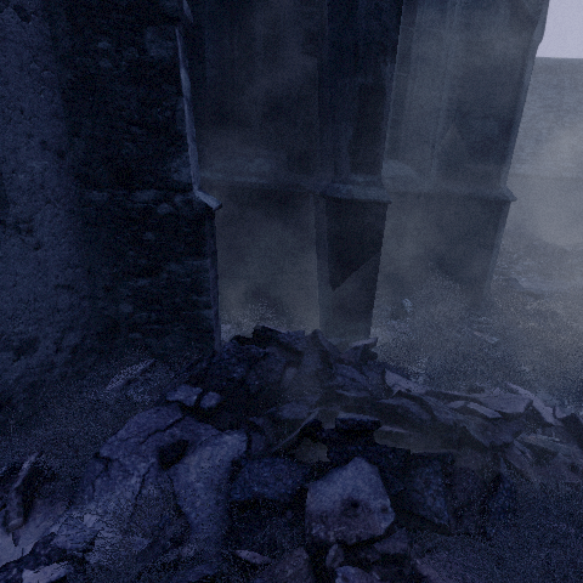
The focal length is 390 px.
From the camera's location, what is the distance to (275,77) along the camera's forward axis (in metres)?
6.04

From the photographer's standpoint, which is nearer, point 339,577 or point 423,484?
point 339,577

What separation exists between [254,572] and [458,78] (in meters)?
7.36

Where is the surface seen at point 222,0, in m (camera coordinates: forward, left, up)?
(5.80, 0.95, 4.13)

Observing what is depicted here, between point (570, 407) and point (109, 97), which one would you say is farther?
point (570, 407)

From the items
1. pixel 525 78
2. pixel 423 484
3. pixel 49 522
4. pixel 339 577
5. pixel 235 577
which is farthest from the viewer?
pixel 525 78

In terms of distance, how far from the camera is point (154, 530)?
273 cm

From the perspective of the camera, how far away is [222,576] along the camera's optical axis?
238 cm

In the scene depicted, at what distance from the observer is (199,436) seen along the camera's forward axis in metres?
3.32

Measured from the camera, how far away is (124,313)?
4577 mm

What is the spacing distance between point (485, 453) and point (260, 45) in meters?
6.11

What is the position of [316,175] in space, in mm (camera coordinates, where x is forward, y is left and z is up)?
(5722, -388, 1677)

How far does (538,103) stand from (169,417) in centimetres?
2397

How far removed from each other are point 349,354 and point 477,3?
19.5 ft

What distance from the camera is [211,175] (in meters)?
6.13

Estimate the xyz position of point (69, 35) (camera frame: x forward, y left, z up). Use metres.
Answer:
(3.69, 1.94, 2.25)

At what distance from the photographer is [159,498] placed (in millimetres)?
2748

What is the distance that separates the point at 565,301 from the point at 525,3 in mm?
5540

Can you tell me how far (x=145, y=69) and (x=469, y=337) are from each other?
565 centimetres

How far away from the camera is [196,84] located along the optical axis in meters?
6.03

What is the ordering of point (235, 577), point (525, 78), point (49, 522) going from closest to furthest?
point (235, 577) → point (49, 522) → point (525, 78)

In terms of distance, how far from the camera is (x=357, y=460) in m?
2.76

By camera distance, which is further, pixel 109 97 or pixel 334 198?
pixel 334 198
